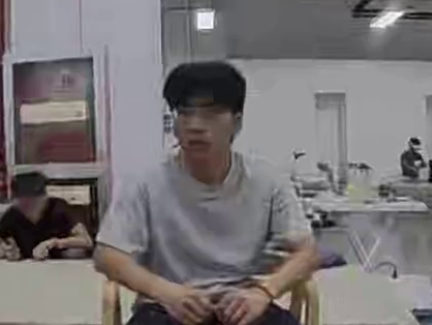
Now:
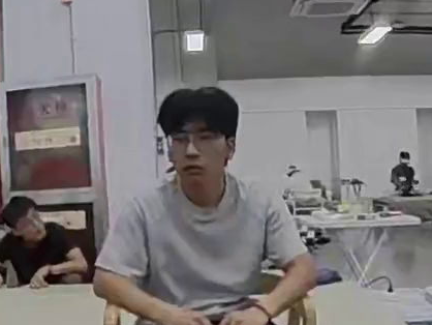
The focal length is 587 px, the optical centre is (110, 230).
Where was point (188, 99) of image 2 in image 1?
[194, 73]
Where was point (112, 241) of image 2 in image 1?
[113, 216]
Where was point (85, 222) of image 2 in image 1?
[89, 197]
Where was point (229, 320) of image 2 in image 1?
[230, 299]
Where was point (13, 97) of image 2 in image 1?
[20, 70]
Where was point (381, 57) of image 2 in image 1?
[393, 42]
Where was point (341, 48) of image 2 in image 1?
[352, 31]
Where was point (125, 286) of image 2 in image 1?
[126, 262]
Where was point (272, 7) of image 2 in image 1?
out of view
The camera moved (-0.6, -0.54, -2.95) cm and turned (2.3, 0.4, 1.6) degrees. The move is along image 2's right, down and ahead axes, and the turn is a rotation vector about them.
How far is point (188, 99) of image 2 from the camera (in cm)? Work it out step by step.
Same point in image 1: (194, 73)
Lens distortion: small
Corrected for the turn = (194, 73) rotated by (-2.3, -0.4, -1.6) degrees = (185, 96)
Disparity in x = 185 − 188 = -3 px, too small to triangulate
Depth by eye ≈ 147.2 cm
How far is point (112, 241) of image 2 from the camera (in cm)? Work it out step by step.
Same point in image 1: (113, 216)
Lens distortion: small
Corrected for the turn = (113, 216) rotated by (-2.3, -0.4, -1.6) degrees = (109, 240)
Disparity in x = 109 − 112 = -3 px, too small to triangulate
Depth by eye ≈ 159.3 cm
